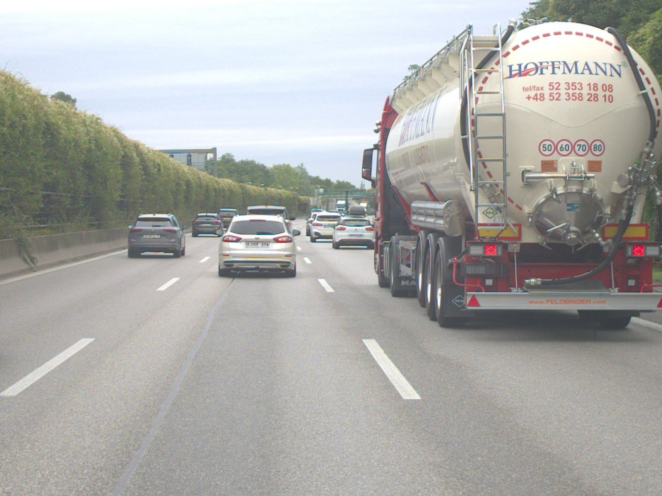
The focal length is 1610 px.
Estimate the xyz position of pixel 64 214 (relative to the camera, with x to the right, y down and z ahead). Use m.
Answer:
(-8.27, -1.04, 49.88)

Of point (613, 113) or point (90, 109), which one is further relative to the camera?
point (90, 109)

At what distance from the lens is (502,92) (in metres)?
17.7

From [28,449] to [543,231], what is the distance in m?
9.20

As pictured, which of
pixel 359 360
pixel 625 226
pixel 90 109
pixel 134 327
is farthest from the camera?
pixel 90 109

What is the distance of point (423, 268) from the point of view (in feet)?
86.0

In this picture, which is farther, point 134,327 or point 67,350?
point 134,327

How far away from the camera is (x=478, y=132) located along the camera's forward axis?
1854 cm

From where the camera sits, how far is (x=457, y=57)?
21509 millimetres

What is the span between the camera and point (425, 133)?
82.8 ft

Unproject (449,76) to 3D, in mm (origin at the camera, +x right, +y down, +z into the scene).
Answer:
(1677, -2413, 22925)

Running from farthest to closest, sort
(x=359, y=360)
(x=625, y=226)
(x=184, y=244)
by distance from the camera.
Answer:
1. (x=184, y=244)
2. (x=625, y=226)
3. (x=359, y=360)

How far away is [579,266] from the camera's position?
824 inches

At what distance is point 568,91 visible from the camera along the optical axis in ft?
58.1

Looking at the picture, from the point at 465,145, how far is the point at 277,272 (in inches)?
673

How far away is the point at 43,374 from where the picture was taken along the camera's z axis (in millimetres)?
14899

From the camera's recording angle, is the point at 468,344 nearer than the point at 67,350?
No

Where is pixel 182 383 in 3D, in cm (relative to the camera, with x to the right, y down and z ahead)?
(-132, 120, 1432)

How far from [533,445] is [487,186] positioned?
8308 millimetres

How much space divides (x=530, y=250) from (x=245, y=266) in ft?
53.2

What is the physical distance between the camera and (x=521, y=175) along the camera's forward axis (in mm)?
17993

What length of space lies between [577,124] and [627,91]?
65cm

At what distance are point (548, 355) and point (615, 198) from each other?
186cm
